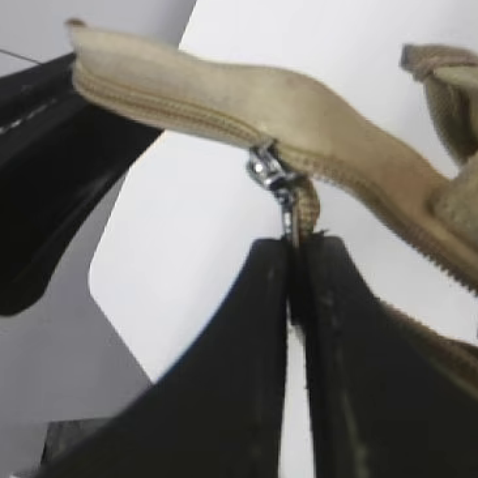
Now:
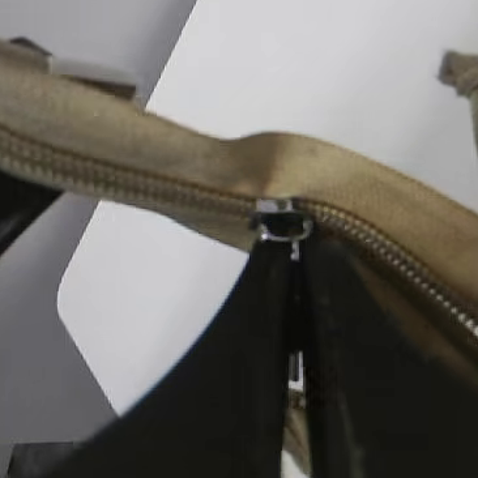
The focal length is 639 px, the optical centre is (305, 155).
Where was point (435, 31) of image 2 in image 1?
[416, 13]
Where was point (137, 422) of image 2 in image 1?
on the gripper
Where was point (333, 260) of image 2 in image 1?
on the gripper
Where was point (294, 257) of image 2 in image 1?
moved
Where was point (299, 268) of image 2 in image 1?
on the gripper
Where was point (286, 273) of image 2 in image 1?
on the gripper
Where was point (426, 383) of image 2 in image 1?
on the gripper
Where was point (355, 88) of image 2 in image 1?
[347, 69]
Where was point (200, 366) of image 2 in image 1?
on the gripper
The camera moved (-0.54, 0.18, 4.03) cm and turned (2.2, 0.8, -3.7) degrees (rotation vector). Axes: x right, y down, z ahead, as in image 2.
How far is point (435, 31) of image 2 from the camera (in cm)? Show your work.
Match in image 1: (416, 13)
Lens distortion: small
Corrected for the turn = (416, 13) rotated by (-2.2, -0.8, 3.7) degrees = (414, 46)
Shift in x = 414 - 435 = -21 px
Pixels from centre = 414 - 305 = 109 px
Depth = (focal length · move right - pixels from centre · move ahead) / shift = (639 · (-0.54) - 109 · 4.03) / (-21) = (-345.06 - 439.27) / (-21) = -784.33 / (-21) = 37.3 cm
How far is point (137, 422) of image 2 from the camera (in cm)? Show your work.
Match in image 1: it moves with the camera, so can't triangulate
Estimated depth ≈ 6.6 cm
